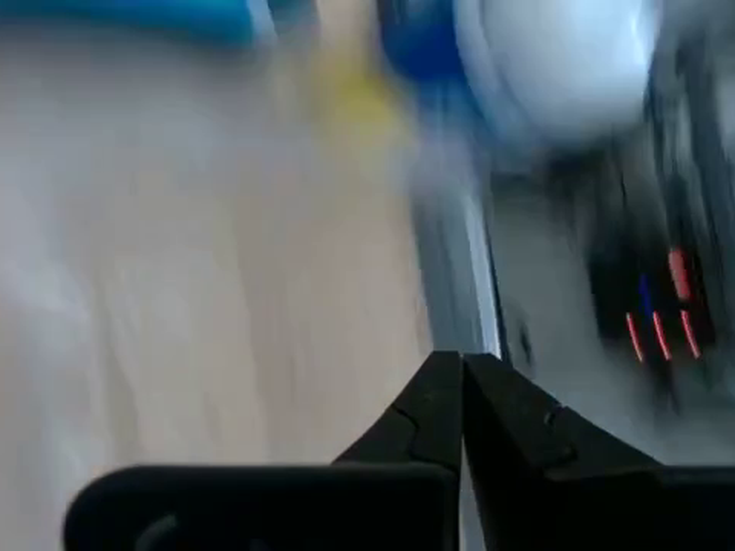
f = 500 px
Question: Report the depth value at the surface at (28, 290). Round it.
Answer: Estimated at 25 centimeters.

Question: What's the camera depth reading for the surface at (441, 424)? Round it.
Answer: I'd say 7 centimeters.

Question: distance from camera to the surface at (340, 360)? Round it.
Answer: Maybe 35 centimeters.

